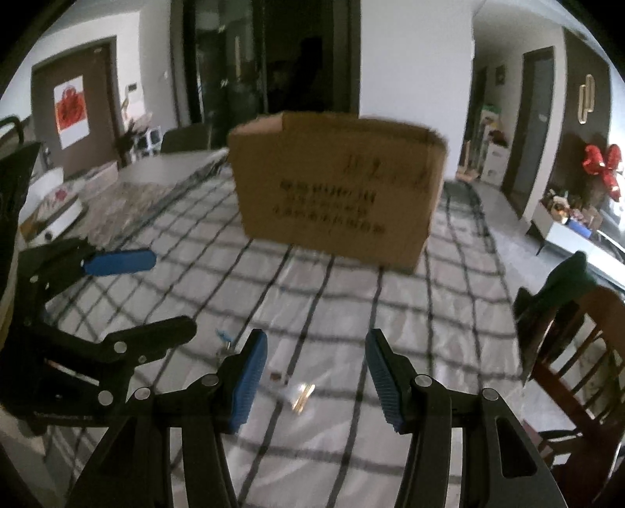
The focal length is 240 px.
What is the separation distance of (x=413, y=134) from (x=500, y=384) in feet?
1.06

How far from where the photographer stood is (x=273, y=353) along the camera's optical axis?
200mm

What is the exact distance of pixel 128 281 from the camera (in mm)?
264

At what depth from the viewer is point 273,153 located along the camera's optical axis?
22.5cm

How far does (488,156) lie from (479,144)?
1.257 ft

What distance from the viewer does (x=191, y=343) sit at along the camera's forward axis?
20.3 cm

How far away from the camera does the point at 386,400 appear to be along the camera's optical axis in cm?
8.0

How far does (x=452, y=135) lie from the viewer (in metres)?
1.01

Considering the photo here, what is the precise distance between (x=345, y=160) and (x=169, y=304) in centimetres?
24.2

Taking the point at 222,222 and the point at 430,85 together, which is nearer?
the point at 222,222

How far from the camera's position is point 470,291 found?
246 millimetres

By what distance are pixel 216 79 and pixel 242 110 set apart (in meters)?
0.39

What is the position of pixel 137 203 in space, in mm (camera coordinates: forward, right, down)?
(462, -444, -162)

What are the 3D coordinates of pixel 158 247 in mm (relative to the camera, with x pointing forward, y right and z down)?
(320, -248, -34)

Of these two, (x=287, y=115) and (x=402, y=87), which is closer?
(x=287, y=115)

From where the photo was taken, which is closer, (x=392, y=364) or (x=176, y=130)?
(x=392, y=364)

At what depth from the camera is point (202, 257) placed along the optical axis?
11.76 inches

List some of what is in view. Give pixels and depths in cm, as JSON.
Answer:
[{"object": "dark chair", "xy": [184, 137], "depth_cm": 81.7}, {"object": "blue-wrapped candy", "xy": [224, 338], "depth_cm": 20.2}]
